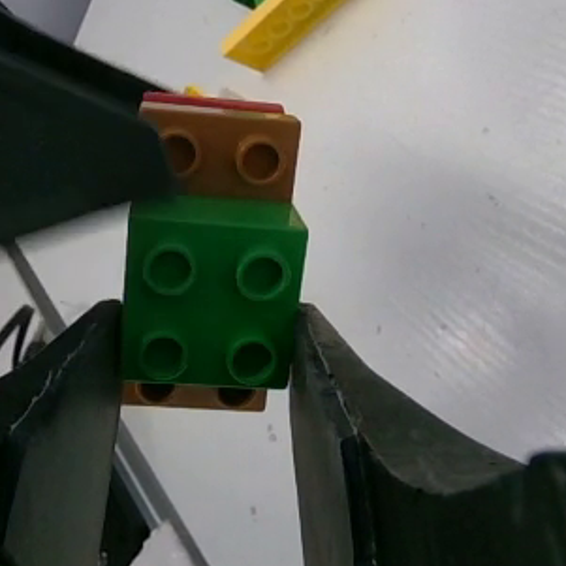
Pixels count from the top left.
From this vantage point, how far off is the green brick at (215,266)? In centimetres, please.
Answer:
13.2 centimetres
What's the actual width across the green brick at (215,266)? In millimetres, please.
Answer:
31 millimetres
